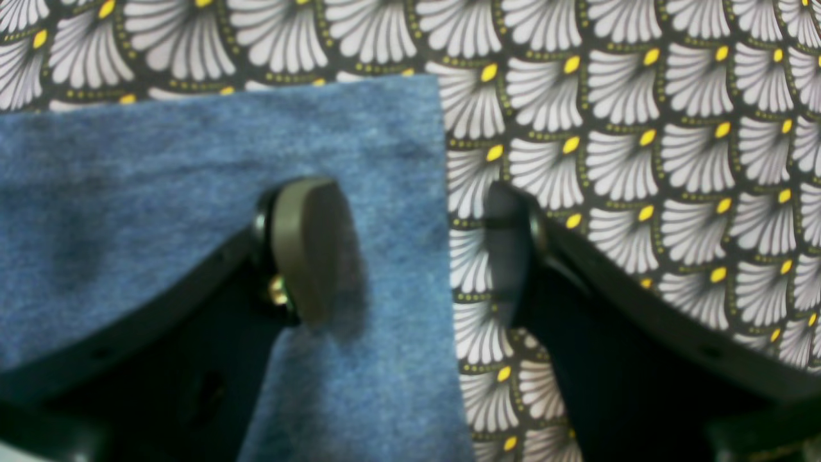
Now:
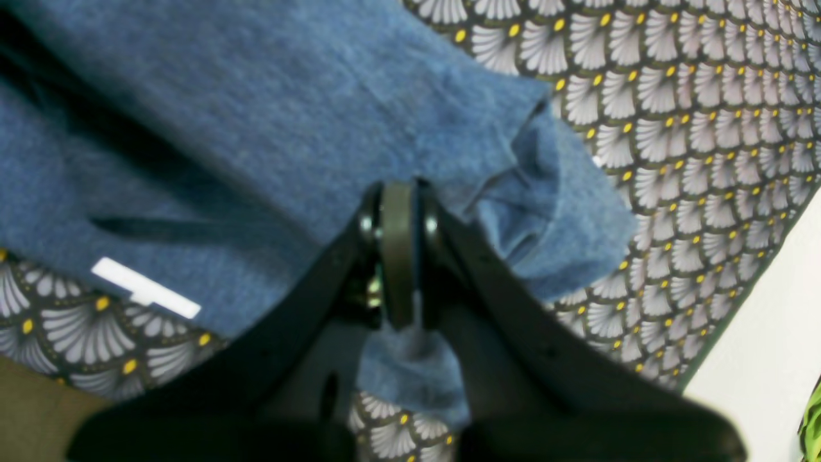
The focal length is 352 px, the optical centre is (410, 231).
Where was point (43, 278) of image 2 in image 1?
out of view
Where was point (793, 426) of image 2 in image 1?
out of view
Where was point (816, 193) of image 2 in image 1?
out of view
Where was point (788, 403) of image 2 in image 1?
out of view
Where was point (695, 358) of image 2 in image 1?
out of view
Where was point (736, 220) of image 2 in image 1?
out of view
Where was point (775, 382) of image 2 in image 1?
out of view
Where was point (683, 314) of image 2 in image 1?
out of view
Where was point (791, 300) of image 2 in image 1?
out of view
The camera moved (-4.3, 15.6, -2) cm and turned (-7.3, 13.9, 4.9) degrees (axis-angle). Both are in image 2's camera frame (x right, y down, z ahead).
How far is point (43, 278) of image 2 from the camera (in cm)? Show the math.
In image 1: out of view, so can't triangulate
Estimated depth ~ 13.1 cm
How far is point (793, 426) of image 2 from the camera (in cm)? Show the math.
In image 1: out of view, so can't triangulate
Estimated depth ~ 41.3 cm
